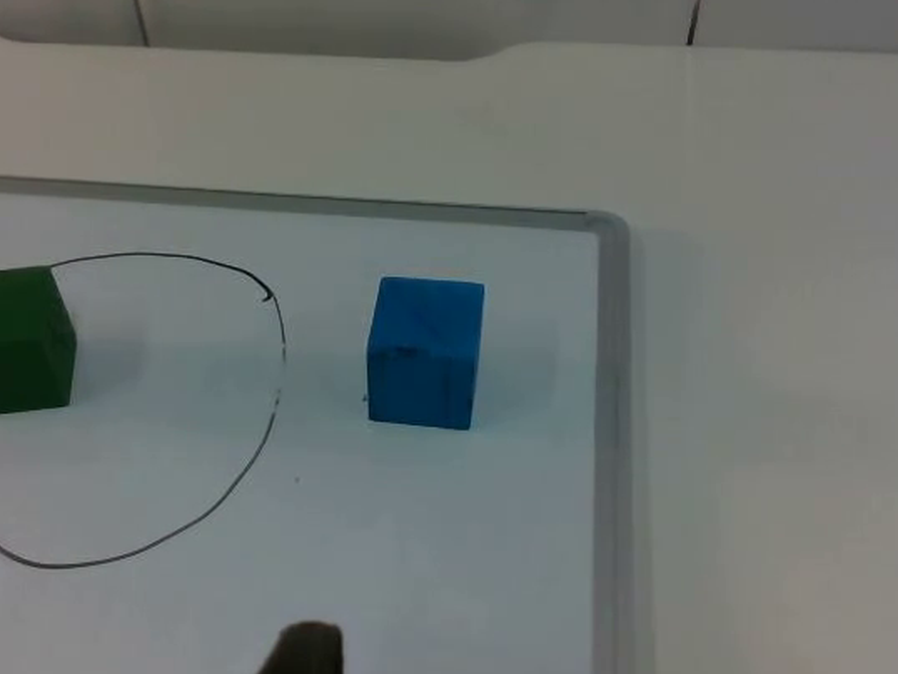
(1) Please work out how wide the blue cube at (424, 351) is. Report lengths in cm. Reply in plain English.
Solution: The true width of the blue cube at (424, 351) is 4.9 cm.
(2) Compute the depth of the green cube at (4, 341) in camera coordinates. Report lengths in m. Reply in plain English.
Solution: The range from the camera to the green cube at (4, 341) is 0.457 m.
